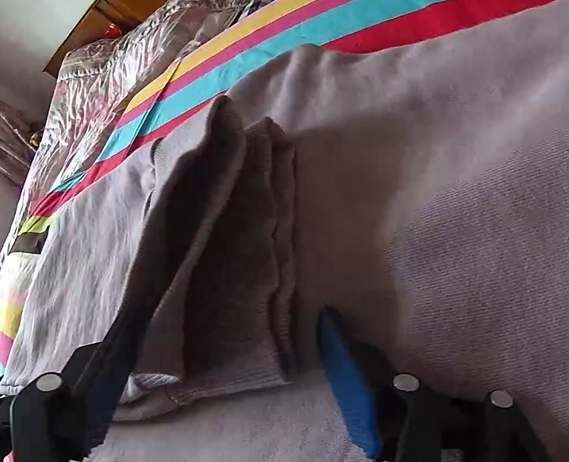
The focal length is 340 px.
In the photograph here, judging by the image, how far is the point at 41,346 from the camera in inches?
8.40

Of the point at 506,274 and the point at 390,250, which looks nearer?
the point at 506,274

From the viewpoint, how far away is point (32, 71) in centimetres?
171.4

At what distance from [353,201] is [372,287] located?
0.04m

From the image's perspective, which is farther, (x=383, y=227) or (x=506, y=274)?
(x=383, y=227)

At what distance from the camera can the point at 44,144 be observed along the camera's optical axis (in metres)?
1.46

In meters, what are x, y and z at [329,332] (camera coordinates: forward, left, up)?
(0.112, -0.016, -0.034)

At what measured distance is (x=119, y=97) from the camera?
1.29m

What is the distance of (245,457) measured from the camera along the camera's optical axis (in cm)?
11.8

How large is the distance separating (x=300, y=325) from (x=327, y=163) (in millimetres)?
78

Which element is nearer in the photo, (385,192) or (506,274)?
(506,274)

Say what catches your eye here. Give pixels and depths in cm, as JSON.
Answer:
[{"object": "pants", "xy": [234, 298], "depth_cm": 14.1}]

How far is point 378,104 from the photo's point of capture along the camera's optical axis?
6.50 inches

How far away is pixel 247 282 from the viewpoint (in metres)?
0.14

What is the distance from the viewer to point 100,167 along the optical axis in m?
0.42

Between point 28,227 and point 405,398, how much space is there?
624 millimetres

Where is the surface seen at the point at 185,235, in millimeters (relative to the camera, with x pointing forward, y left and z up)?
(139, 41, -2)

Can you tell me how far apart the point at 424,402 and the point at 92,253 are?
0.764ft
